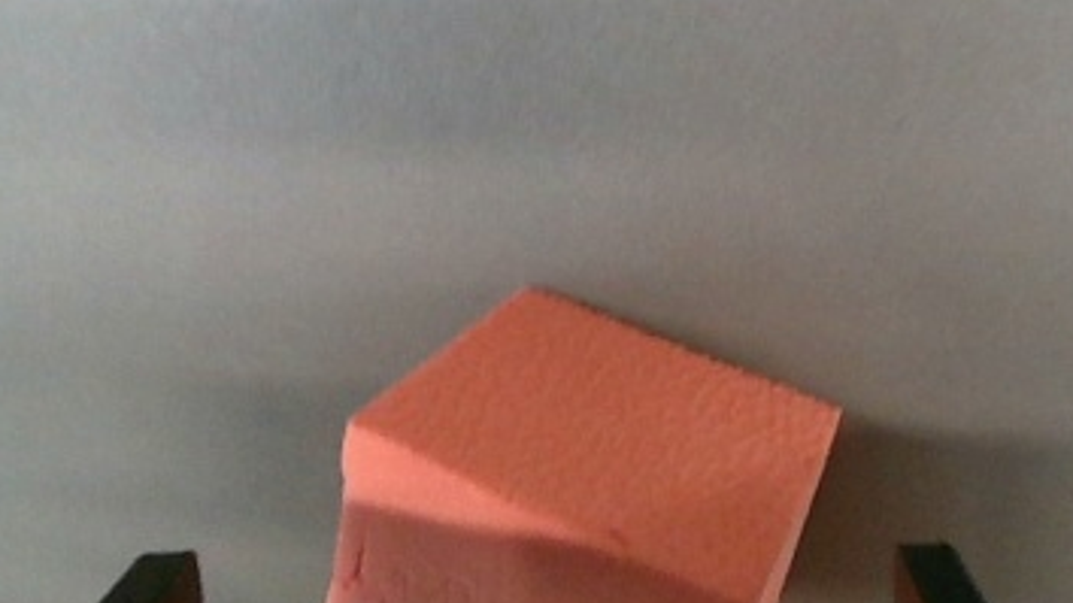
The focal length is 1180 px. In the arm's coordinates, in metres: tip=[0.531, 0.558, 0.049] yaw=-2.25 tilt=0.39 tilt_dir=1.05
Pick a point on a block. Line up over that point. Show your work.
Block: at (577, 498)
Spot straight below the gripper: (551, 567)
Gap right in the image ~ 0.006 m
Gap up in the image ~ 0.012 m
Image right, in the arm's axes = (cos(yaw), sin(yaw)) = (cos(-2.25), sin(-2.25)) = (-0.628, -0.778)
Image up, in the arm's axes = (-sin(yaw), cos(yaw)) = (0.778, -0.628)
Move = gap right * image right + gap up * image up = 0.006 * (-0.628, -0.778) + 0.012 * (0.778, -0.628) = (0.006, -0.012) m
New position = tip + move = (0.531, 0.558) + (0.006, -0.012) = (0.537, 0.546) m
Distance to move = sqrt(0.006**2 + (-0.012)**2) = 0.013 m
Lined up before the move (within 0.02 m)? 0.013 < 0.02, so yes
